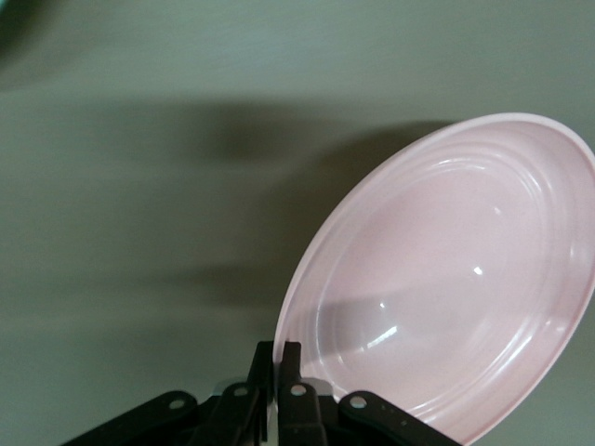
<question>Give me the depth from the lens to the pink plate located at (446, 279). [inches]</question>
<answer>8.2 in</answer>
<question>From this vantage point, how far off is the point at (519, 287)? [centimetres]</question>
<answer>20.9 cm</answer>
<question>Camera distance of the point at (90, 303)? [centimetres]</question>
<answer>22.0 cm</answer>
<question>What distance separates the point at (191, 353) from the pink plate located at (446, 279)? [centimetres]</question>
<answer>17.0 cm</answer>
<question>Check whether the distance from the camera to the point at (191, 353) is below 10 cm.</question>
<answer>no</answer>
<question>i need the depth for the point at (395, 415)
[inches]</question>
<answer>4.0 in</answer>
